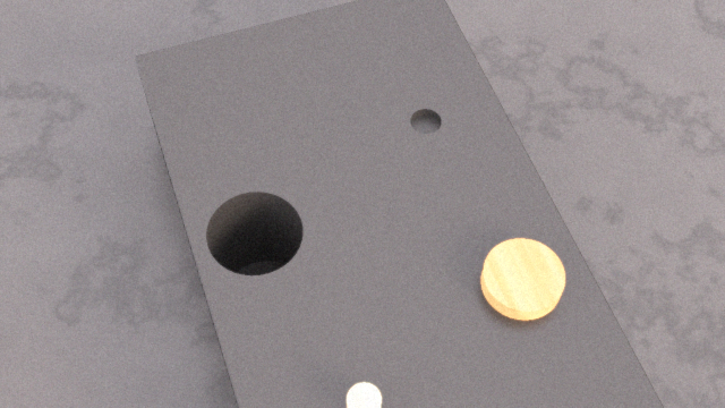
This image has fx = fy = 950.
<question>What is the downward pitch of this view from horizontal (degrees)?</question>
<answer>58</answer>
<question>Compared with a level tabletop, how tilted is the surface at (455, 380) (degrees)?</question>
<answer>0</answer>
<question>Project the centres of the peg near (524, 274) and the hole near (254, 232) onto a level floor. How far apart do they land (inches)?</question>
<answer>3.8</answer>
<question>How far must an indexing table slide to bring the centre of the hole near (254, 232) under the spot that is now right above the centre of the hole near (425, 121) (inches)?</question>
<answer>3.2</answer>
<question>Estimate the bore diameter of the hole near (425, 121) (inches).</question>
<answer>0.5</answer>
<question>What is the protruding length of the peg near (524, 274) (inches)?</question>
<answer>0.3</answer>
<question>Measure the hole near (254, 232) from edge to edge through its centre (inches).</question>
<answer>1.4</answer>
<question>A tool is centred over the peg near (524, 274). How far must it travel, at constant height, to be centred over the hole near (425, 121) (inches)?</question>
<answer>3.0</answer>
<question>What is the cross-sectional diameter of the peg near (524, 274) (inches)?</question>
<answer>1.1</answer>
